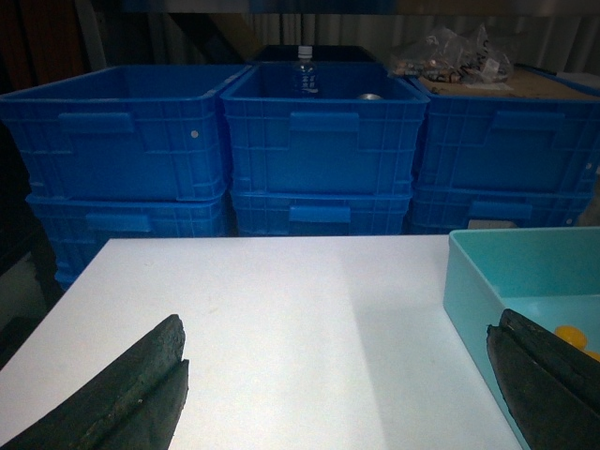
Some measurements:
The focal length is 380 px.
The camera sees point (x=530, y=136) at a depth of 60.4 centimeters.
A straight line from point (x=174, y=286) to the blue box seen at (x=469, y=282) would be 36.1 centimeters long.
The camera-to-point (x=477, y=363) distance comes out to 38.4 centimeters.
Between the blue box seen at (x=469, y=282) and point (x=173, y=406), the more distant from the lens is the blue box seen at (x=469, y=282).
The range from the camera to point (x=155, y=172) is 56.8 centimeters.
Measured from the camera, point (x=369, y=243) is 59.6 centimeters away.
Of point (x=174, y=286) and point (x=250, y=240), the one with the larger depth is point (x=250, y=240).
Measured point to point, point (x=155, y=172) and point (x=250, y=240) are 17.5 centimeters apart.
